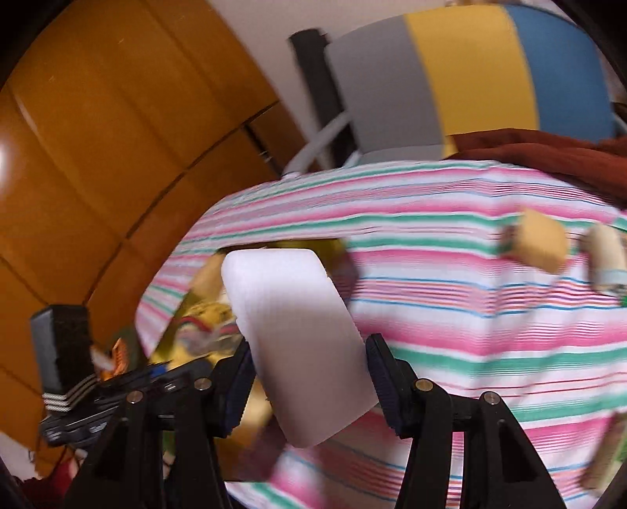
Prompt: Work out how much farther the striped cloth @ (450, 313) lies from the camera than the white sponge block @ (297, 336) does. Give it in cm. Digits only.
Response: 10

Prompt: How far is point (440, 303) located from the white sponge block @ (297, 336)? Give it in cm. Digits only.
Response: 17

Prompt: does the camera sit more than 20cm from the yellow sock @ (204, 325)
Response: Yes.

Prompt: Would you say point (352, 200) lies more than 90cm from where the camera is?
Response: No.

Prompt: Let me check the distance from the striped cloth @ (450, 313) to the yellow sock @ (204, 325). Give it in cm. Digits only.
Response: 30

